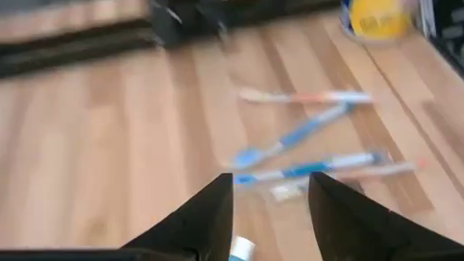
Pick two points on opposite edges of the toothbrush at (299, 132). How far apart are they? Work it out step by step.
Real size ≈ 18.1 cm
Opposite edges: (230, 166), (351, 108)
Size in the image = √((351 − 230)² + (166 − 108)²) = 134 px
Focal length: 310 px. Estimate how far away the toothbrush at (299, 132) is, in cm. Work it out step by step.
Depth = focal length × real size ÷ size in the image = 310 × 18.1 ÷ 134 = 41.9 cm
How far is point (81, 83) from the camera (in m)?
0.496
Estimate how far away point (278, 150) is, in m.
0.393
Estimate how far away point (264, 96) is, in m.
0.446
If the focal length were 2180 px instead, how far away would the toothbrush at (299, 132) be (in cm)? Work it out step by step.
Depth = focal length × real size ÷ size in the image = 2180 × 18.1 ÷ 134 = 294.5 cm
